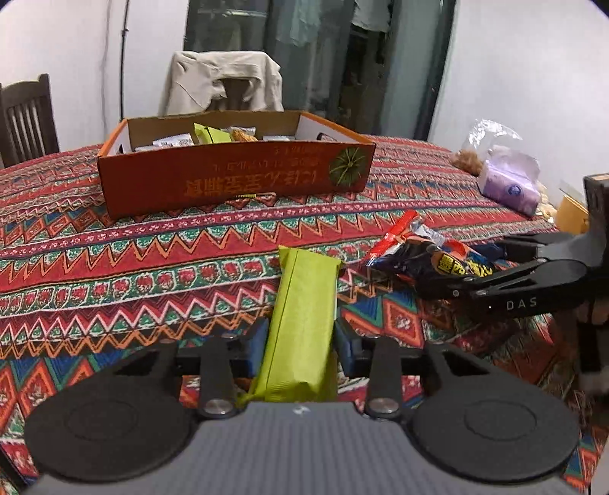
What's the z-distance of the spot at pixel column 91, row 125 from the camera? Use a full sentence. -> From the lens, the spot at pixel column 91, row 125 is about 42.0 inches away.
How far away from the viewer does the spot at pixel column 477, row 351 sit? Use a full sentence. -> The distance from the camera to the spot at pixel column 477, row 351 is 6.7 inches.
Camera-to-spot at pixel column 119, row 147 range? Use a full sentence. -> The spot at pixel column 119, row 147 appears at a camera distance of 11.6 inches.
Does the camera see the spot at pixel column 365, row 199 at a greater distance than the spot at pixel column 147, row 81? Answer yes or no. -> no
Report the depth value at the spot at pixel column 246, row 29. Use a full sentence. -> Along the camera's viewing axis, the spot at pixel column 246, row 29 is 61.8 inches out.
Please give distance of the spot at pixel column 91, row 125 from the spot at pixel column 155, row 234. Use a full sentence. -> In the real scene, the spot at pixel column 91, row 125 and the spot at pixel column 155, row 234 are separated by 56.6 inches, point to point.
